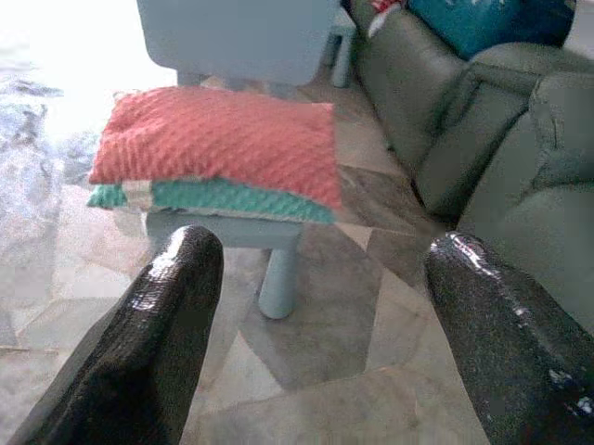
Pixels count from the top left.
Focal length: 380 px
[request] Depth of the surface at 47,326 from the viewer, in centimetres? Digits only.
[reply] 80.7
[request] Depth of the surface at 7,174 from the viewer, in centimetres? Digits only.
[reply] 108.4
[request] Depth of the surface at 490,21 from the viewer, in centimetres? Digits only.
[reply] 100.0
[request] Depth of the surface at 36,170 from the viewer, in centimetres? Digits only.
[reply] 111.5
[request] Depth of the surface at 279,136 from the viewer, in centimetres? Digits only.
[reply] 64.8
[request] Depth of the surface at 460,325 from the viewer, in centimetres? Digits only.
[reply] 8.6
